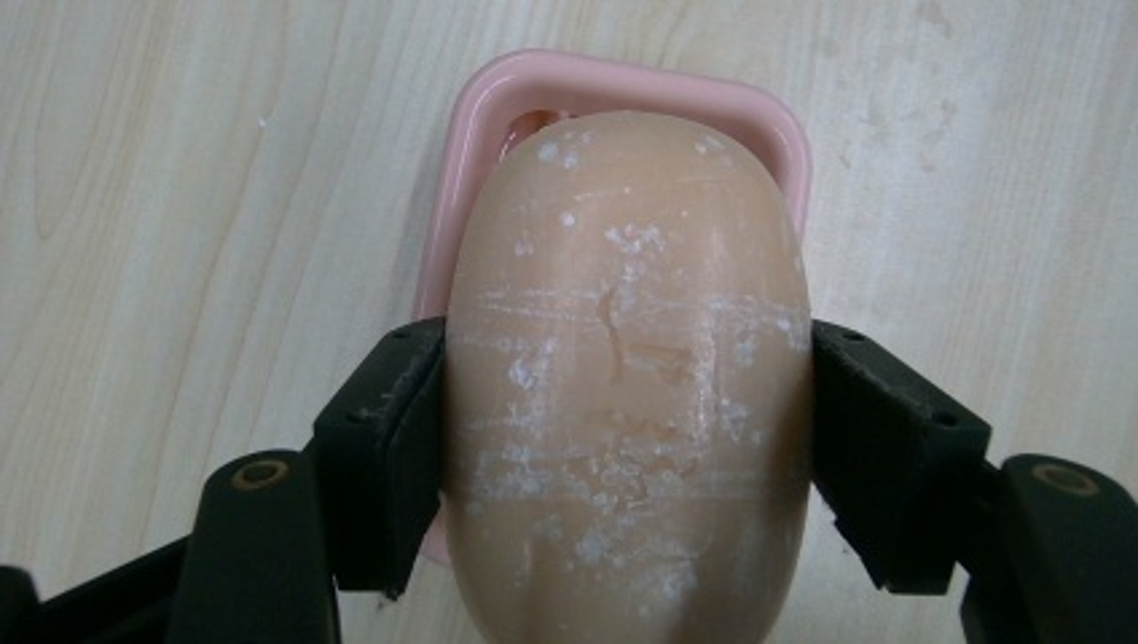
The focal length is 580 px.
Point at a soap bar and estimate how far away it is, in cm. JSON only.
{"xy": [629, 382], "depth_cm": 7.4}
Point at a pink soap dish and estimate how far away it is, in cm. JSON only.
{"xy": [538, 87], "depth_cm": 13.9}
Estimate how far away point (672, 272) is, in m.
0.076
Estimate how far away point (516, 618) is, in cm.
7.6
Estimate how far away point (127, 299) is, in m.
0.167
